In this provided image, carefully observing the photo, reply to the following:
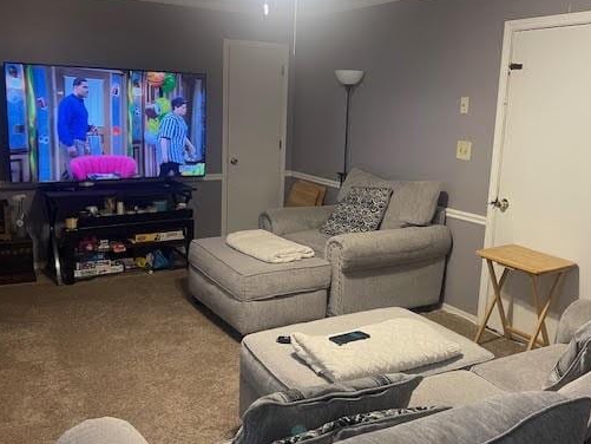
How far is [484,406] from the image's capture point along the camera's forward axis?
130cm

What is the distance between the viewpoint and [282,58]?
19.2 ft

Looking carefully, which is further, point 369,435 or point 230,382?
point 230,382

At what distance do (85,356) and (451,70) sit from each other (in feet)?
10.1

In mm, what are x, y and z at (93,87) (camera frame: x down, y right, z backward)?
(-1068, -1608, -4693)

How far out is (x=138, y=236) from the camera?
16.2 ft

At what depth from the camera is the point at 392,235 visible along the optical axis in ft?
13.0

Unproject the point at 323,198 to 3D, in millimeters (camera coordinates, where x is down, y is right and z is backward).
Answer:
(-219, 268, -5605)

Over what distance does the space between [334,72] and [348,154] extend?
779mm

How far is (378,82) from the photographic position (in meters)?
4.89

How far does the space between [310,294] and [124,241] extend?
6.43 ft

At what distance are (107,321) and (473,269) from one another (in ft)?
8.27

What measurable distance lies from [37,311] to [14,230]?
958 mm

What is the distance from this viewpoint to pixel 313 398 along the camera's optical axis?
139cm

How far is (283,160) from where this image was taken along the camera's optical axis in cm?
607

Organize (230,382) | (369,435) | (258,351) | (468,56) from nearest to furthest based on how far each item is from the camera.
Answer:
(369,435) → (258,351) → (230,382) → (468,56)

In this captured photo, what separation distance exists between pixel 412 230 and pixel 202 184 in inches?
93.0

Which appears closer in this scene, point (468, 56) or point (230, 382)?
point (230, 382)

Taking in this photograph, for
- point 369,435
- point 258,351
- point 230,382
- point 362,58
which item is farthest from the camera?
point 362,58

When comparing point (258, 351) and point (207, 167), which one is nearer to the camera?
point (258, 351)

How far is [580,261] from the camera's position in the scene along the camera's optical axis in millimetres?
3495

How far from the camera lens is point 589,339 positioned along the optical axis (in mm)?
1945

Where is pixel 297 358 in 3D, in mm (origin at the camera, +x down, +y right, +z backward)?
(540, 9, -2376)
